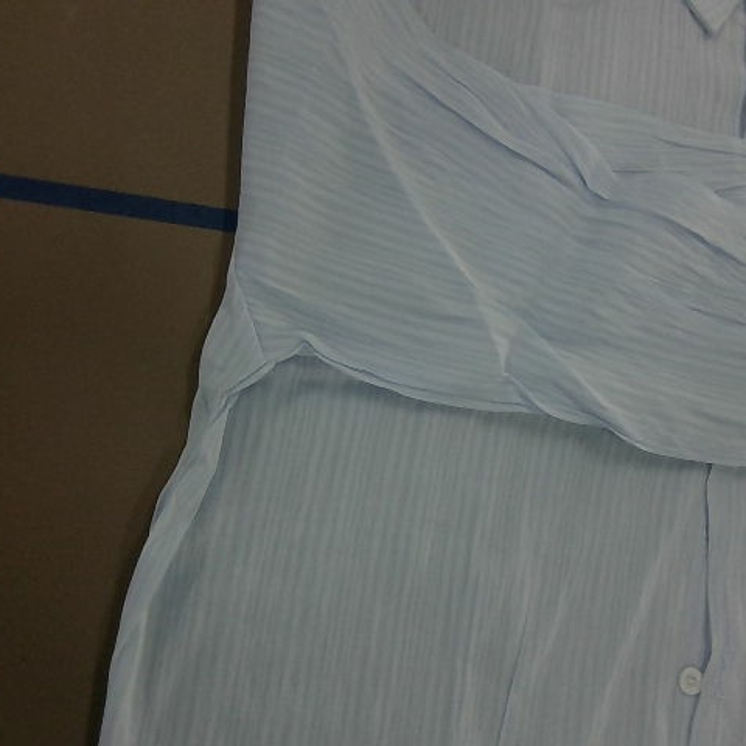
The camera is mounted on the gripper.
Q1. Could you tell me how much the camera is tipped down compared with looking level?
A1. 75 degrees

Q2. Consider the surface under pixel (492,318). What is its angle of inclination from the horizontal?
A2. 3 degrees

